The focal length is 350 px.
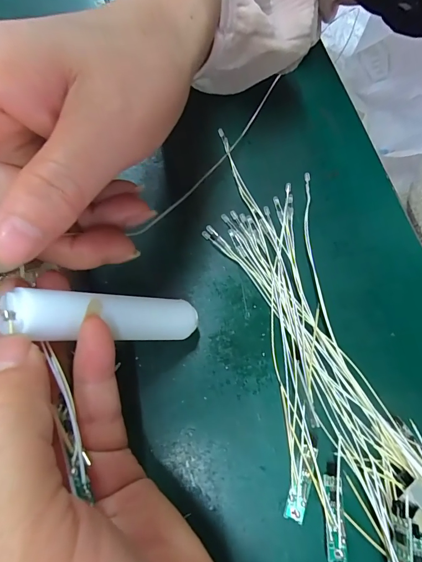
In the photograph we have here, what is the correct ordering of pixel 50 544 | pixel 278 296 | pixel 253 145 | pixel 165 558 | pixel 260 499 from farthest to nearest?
1. pixel 253 145
2. pixel 278 296
3. pixel 260 499
4. pixel 165 558
5. pixel 50 544

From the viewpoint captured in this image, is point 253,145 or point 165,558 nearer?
point 165,558

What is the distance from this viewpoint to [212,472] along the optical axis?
16.5cm

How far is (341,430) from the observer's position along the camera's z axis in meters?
0.173

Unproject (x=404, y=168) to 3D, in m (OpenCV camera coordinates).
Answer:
(0.311, -0.182, 0.576)

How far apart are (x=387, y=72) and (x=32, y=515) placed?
2.704 feet

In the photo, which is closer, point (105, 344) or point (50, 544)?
point (50, 544)

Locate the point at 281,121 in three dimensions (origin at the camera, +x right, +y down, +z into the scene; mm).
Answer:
(50, -114, 251)

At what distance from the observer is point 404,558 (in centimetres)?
14.5

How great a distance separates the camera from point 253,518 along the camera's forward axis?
160 millimetres

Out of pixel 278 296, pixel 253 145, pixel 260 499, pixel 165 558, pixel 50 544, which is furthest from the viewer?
pixel 253 145

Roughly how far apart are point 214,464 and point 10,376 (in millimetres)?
116

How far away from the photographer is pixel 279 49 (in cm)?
20.6

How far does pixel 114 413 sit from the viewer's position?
0.402 feet

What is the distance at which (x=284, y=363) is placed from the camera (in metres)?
0.186

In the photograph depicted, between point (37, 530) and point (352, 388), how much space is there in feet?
0.500

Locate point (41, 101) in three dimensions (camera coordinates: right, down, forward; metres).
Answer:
(-0.052, -0.055, 0.103)

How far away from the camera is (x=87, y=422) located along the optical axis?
11.6 centimetres

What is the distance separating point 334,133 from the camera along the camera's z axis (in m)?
0.258

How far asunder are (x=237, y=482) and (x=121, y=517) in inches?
2.82

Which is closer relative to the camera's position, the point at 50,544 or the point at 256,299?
the point at 50,544

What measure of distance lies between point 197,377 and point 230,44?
18.6 centimetres

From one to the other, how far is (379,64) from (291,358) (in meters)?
0.706
